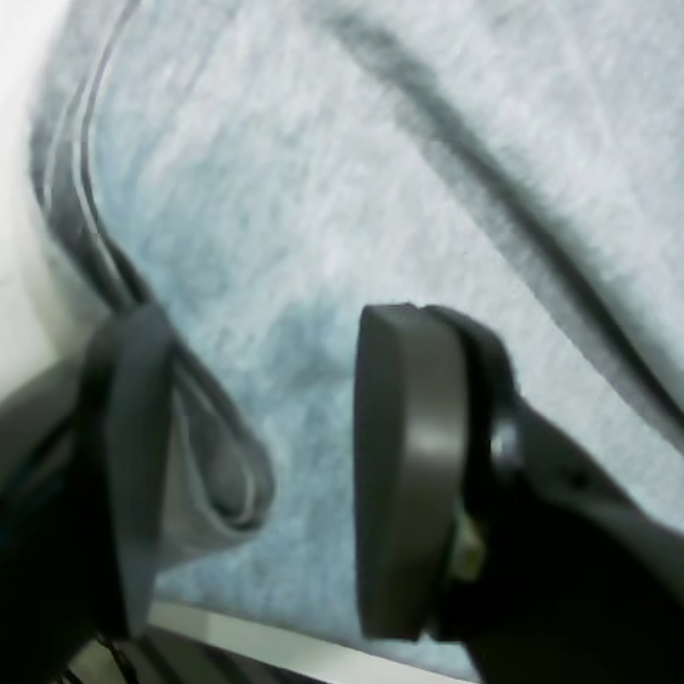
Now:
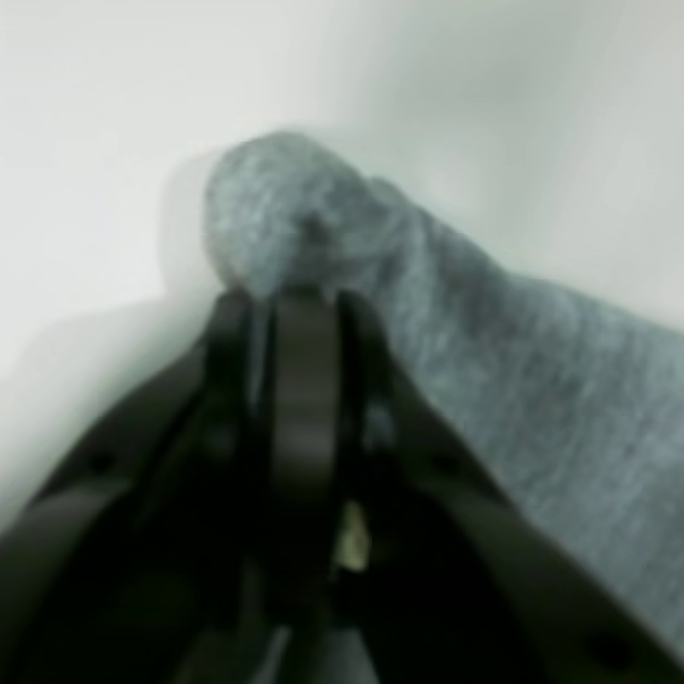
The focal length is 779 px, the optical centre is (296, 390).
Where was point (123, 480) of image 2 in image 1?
on the gripper
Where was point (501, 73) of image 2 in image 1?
out of view
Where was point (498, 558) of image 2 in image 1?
on the gripper
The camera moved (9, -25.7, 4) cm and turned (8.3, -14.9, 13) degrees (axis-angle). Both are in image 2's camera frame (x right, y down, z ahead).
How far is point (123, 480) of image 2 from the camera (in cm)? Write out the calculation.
Same point in image 1: it moves with the camera, so can't triangulate
Depth by eye ~ 8.3 cm
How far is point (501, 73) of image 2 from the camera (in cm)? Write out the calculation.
Same point in image 1: out of view, so can't triangulate
Depth by eye ~ 13.6 cm
